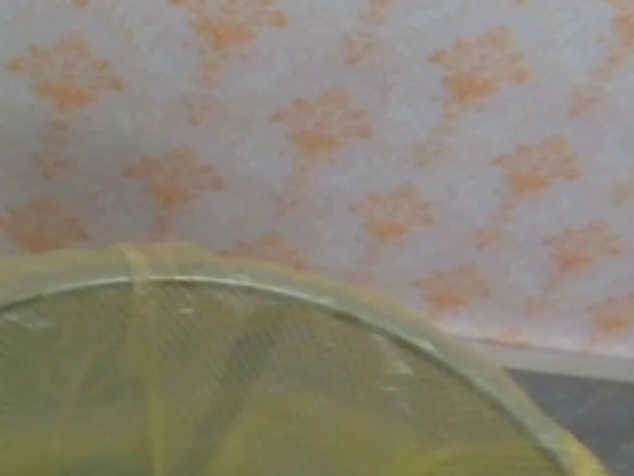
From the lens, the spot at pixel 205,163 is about 54cm away.
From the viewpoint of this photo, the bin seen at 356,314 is 28cm away.
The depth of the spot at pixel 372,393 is 29cm.
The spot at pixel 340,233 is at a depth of 60cm.
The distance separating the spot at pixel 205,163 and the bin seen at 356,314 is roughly 28cm.
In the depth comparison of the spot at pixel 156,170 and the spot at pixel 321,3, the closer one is the spot at pixel 321,3.
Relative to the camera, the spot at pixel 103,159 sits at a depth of 53cm.
